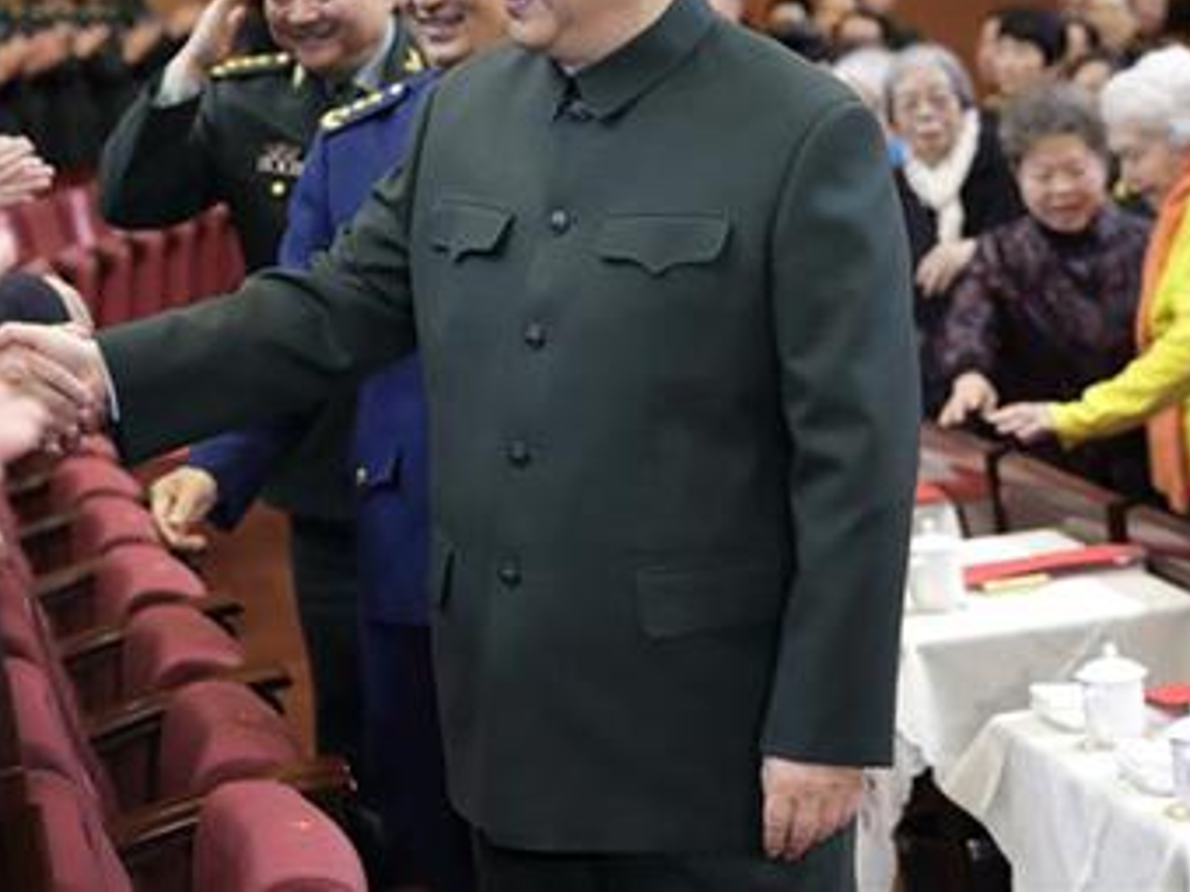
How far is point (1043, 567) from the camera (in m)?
4.074
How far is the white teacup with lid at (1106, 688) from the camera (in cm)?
322.5
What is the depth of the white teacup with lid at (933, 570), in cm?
394.1
